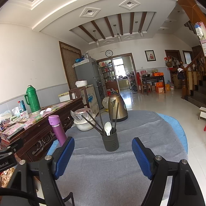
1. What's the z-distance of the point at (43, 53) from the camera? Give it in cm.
around 177cm
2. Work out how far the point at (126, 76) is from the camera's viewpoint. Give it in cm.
around 477cm
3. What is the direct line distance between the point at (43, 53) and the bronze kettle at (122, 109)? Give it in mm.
around 2224mm
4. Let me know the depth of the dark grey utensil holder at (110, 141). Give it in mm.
around 426mm
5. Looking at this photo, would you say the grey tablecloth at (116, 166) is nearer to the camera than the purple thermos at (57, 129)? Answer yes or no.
yes
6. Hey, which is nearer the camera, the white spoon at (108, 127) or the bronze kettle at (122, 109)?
the white spoon
